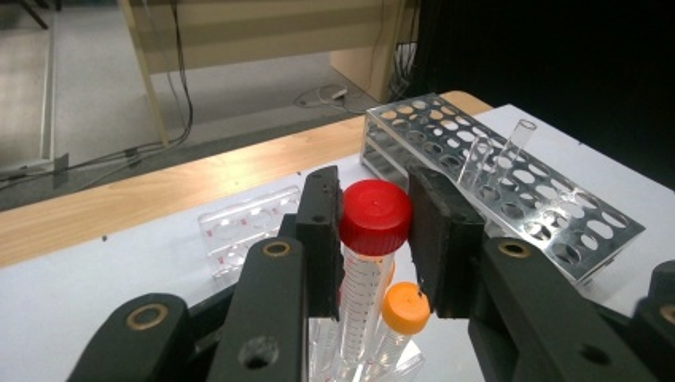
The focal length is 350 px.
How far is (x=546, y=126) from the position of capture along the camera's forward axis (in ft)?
1.74

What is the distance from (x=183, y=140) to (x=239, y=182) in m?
1.32

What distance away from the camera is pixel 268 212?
0.25 m

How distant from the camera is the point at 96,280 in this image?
279 mm

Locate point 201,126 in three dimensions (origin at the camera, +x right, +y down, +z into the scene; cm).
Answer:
(-66.6, -31.7, 169.1)

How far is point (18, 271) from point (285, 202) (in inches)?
8.98

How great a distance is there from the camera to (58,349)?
0.780 ft

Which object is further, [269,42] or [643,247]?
[269,42]

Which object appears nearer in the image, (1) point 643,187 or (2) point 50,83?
(1) point 643,187

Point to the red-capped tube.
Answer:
(374, 218)

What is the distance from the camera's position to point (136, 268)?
0.951 feet

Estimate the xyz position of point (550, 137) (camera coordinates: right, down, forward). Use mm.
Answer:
(314, -79, 508)

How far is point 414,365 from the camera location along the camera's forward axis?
0.596ft

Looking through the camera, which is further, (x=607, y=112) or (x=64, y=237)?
(x=607, y=112)

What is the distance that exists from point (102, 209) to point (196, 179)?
0.326 ft

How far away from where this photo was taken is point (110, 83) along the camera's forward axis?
1960 mm

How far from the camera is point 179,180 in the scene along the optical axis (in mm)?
404

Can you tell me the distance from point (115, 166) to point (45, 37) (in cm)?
174.4

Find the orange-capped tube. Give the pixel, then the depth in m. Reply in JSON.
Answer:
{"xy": [403, 312], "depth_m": 0.147}
